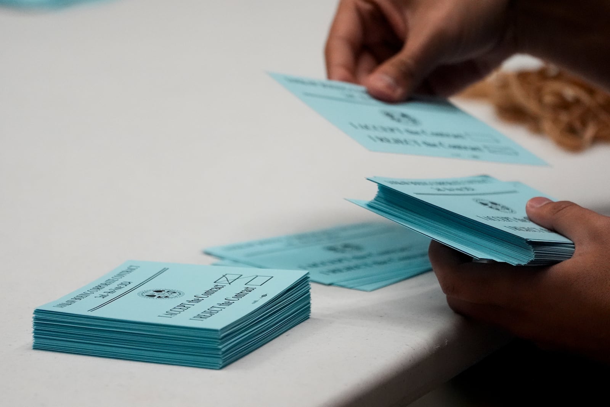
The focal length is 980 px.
Of the two, the teal ballot card @ x=406, y=124 and the stack of teal ballot @ x=175, y=312, which is closest to the camera? Reply in plain English. -> That would be the stack of teal ballot.
Which is closest to the camera between the point at x=74, y=325 and the point at x=434, y=26? Reply in plain English. -> the point at x=74, y=325
Depth of the point at x=92, y=213 from the viewer? Reply in plain English. -> The camera is 26.8 inches from the point at x=92, y=213.
